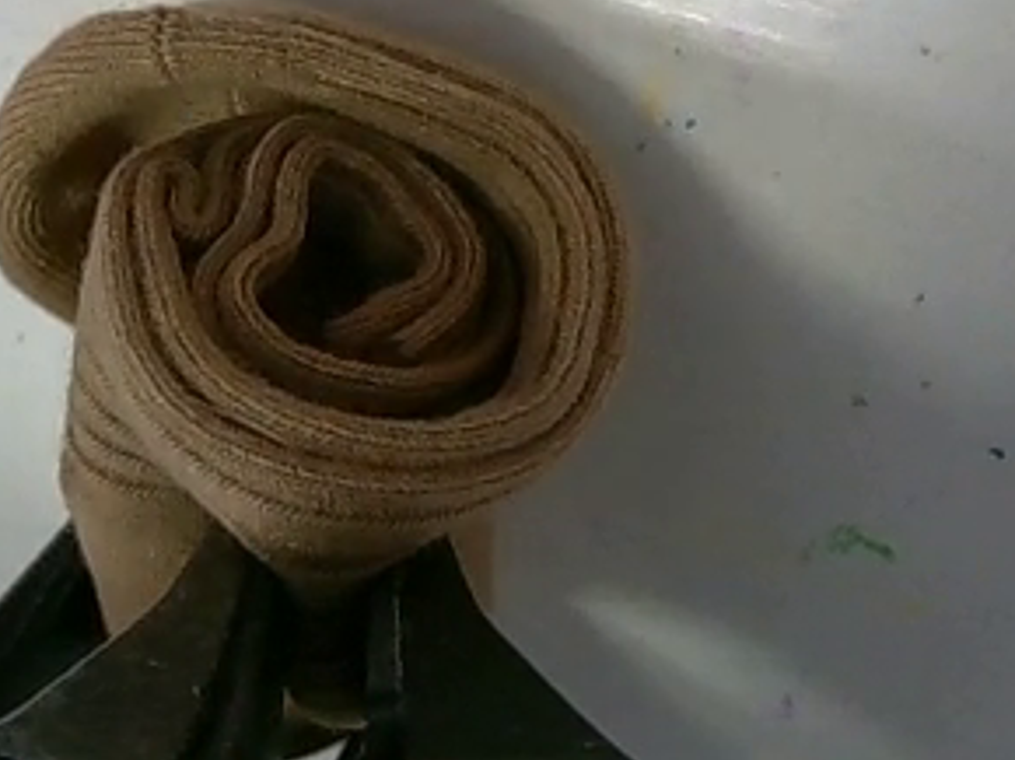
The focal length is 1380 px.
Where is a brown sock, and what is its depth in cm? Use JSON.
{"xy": [327, 253], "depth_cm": 13.8}
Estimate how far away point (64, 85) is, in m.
0.138
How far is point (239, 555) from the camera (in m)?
0.116
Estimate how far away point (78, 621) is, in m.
0.163
